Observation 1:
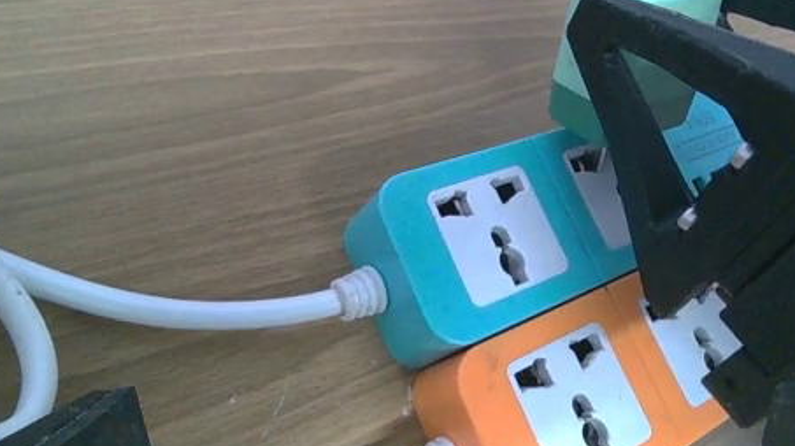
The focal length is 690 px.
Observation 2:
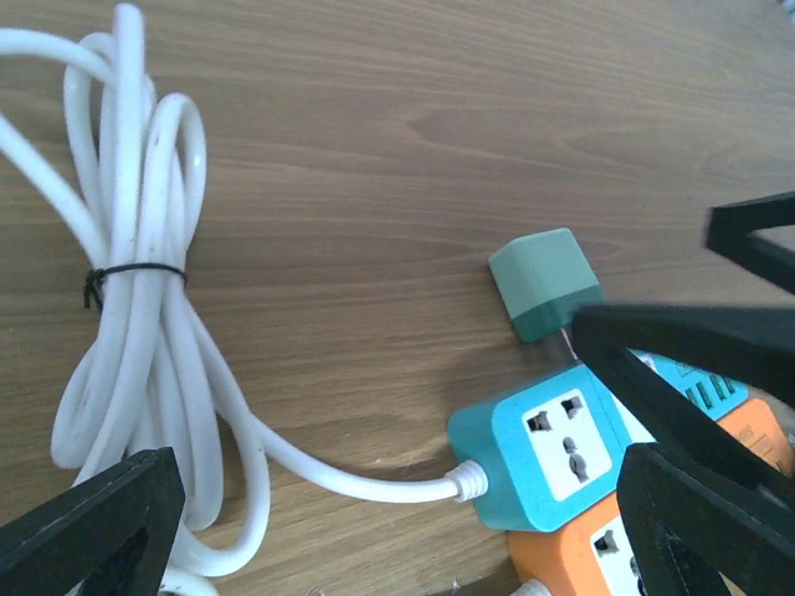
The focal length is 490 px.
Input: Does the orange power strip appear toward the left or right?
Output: right
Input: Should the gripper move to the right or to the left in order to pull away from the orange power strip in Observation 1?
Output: left
